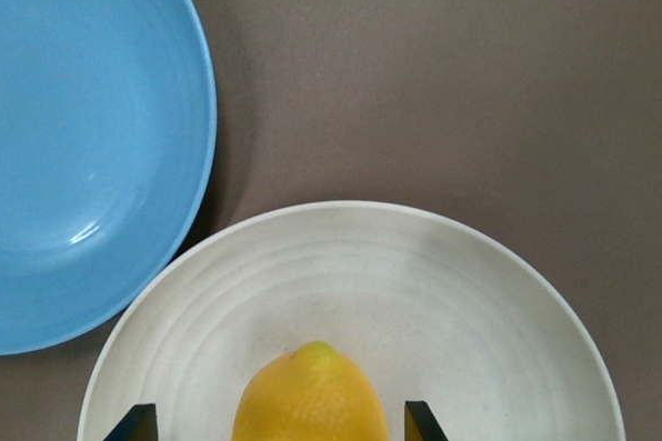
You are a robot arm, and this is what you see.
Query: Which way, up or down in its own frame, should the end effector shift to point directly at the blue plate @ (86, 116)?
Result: up
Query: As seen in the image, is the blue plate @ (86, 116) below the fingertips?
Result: no
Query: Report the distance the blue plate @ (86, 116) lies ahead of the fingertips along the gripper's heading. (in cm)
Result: 4.0
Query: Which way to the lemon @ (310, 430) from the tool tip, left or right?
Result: right
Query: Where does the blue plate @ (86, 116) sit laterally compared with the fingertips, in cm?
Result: left: 8.8
